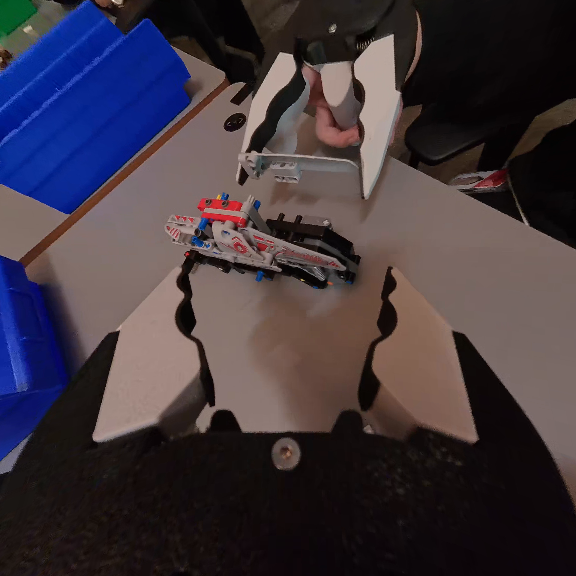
<question>What depth would a depth sensor at the camera report for the lego model seen at <262, 246> in centimeters?</question>
<answer>18 centimetres</answer>
<question>What's the camera's distance to the grey bench seen at <436, 296> in centimeters?</question>
<answer>20 centimetres</answer>
<question>What's the distance to the grey panel seen at <324, 163> from the camera position in centimeters?</question>
<answer>17 centimetres</answer>
<question>Which has more distance from the camera: the surface at <246, 448> or the surface at <117, 62>?</question>
<answer>The surface at <117, 62></answer>
